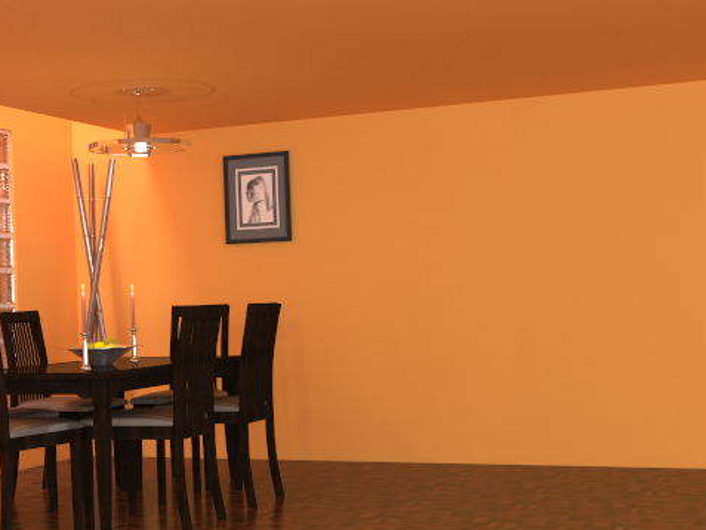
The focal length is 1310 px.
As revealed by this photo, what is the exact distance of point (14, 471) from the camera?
5.47 metres

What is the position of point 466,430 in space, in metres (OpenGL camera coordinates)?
(0.54, -0.79, -6.34)

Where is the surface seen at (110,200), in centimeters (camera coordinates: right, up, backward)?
(-124, 33, -665)

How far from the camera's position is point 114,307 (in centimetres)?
697

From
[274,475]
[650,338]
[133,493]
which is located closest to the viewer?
[133,493]

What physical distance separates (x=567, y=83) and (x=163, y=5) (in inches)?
97.1

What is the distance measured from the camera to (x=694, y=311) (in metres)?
6.02

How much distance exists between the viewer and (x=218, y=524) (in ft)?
15.5

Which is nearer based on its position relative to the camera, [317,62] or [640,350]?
[317,62]

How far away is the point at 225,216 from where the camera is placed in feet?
22.1

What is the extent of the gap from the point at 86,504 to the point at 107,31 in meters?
1.69

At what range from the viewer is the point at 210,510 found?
16.6ft

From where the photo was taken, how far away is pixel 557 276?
6219 millimetres

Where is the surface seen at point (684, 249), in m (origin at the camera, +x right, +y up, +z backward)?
(1.46, 0.07, -6.04)

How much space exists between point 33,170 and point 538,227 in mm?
2564

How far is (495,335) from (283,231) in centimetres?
118

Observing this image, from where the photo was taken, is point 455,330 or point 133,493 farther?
point 455,330

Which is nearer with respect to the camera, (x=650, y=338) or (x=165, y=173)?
(x=650, y=338)

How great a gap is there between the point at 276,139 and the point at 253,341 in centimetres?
173

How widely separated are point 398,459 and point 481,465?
42cm

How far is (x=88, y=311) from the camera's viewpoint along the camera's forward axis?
6663 mm

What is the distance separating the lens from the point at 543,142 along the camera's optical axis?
6245mm

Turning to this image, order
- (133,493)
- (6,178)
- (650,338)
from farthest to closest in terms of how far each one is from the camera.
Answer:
(6,178) → (650,338) → (133,493)
